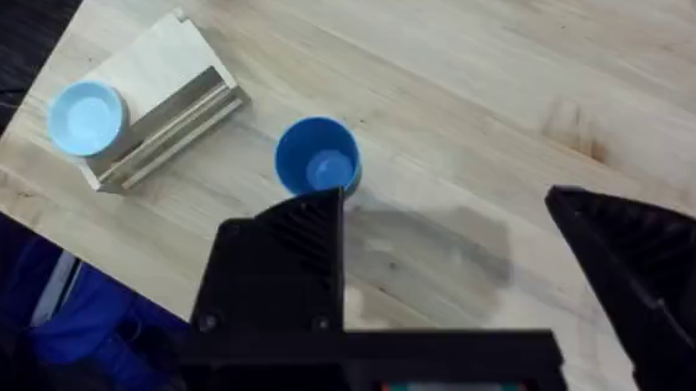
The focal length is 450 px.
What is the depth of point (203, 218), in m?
0.506
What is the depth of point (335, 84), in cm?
51.3
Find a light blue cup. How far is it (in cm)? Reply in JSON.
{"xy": [85, 112], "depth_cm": 46.0}
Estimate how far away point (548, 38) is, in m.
0.500
